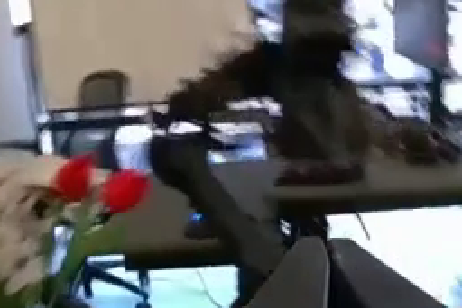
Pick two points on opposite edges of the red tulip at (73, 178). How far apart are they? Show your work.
True size ≈ 4.4 cm
Edges: (63, 199), (85, 156)
Apparent size = √((85 − 63)² + (199 − 156)²) = 48 px
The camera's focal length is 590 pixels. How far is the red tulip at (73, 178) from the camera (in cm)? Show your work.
Depth = focal length × true size / apparent size = 590 × 4.4 / 48 = 54.1 cm
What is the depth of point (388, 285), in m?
0.083
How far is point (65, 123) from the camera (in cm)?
307.4
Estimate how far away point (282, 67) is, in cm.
51.5
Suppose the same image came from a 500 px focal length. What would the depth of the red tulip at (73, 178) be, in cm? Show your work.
Depth = focal length × true size / apparent size = 500 × 4.4 / 48 = 45.8 cm
